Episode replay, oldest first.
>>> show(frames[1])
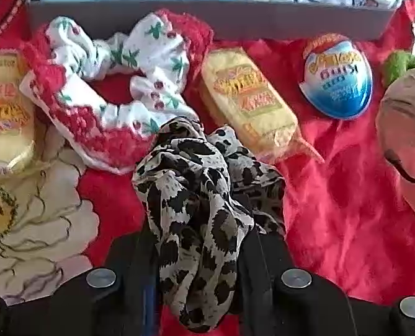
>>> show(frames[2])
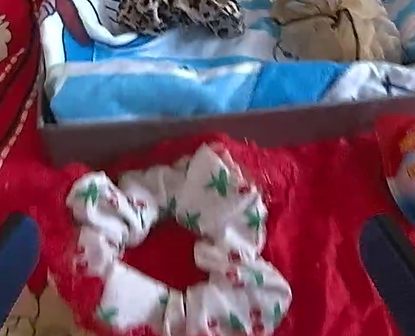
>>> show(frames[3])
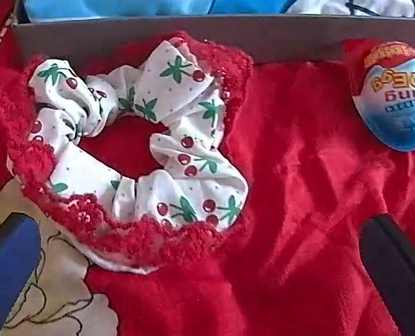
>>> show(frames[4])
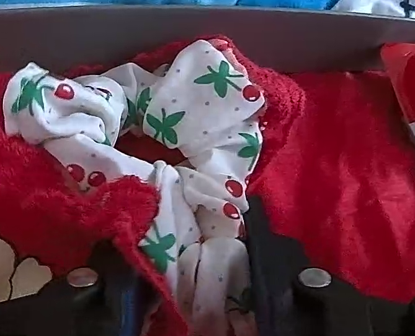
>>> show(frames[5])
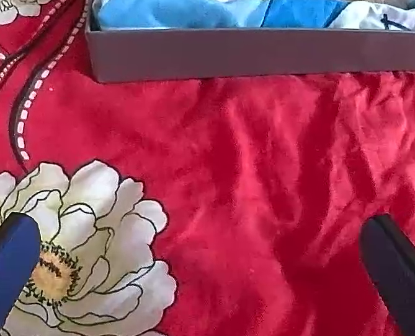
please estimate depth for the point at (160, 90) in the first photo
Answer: 8.3 in.
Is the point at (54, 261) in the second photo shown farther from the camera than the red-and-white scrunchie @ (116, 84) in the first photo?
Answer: No.
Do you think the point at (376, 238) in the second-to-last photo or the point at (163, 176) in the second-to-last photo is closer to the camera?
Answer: The point at (163, 176) in the second-to-last photo.
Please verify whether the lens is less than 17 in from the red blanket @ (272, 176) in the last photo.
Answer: Yes.
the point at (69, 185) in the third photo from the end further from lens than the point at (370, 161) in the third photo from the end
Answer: No.
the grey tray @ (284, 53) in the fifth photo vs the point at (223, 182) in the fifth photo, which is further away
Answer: The grey tray @ (284, 53) in the fifth photo.
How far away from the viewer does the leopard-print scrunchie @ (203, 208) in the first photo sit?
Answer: 3.9 in.
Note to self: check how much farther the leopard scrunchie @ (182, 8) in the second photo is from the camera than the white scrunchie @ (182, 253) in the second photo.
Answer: 1.5 in.
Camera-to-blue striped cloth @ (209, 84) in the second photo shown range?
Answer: 7.1 in.
